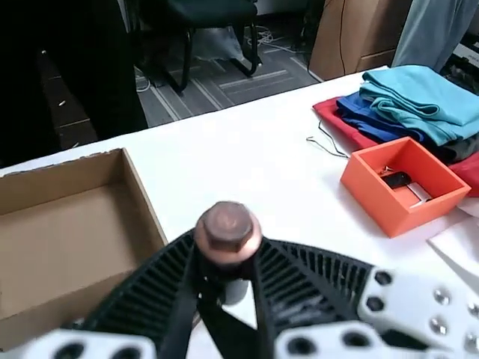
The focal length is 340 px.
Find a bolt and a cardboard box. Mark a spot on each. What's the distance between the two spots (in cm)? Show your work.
Bolt: pixel (227, 221), depth ≈ 11.7 cm
Cardboard box: pixel (80, 227), depth ≈ 36.6 cm
Gap in the image plane ≈ 17.2 cm
Depth gap = 36.6 - 11.7 = 24.9 cm
Straight-line distance = sqrt(gap in the image plane^2 + depth gap^2) = sqrt(17.2^2 + 24.9^2) = 30.3 cm
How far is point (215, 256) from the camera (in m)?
0.115
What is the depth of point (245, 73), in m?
1.833
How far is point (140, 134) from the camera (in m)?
0.477
